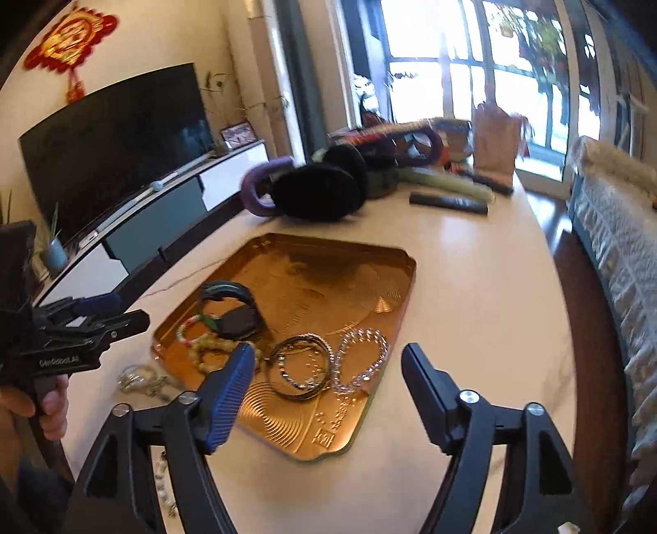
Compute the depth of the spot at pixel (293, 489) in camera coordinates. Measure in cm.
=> 13.7 cm
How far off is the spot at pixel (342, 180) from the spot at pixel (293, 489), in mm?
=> 356 mm
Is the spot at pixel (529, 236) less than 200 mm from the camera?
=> no
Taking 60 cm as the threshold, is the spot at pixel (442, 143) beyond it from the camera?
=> no
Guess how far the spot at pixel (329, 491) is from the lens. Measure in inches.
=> 5.3 in
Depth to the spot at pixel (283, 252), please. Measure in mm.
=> 367 mm
